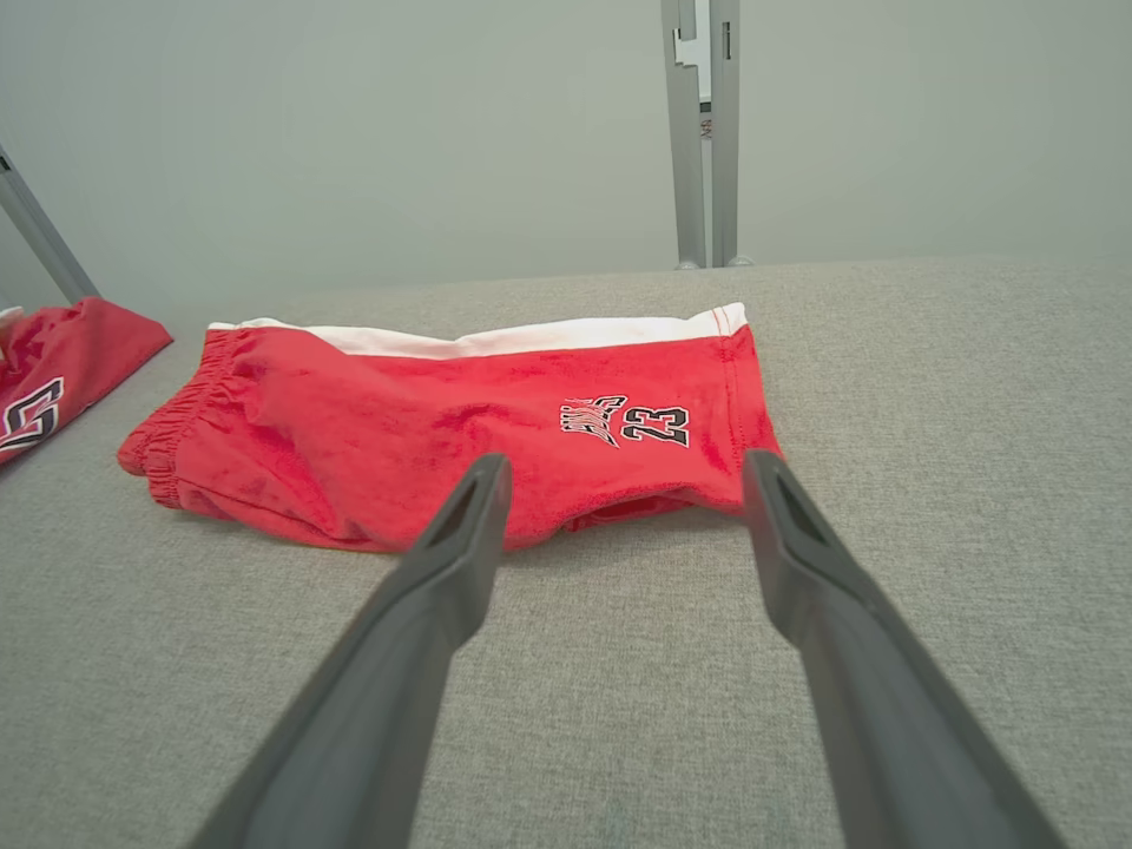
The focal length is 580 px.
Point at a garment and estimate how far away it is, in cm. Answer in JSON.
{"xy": [315, 440], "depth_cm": 25.8}
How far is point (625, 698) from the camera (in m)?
0.196
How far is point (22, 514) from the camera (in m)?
0.316
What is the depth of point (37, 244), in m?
0.877
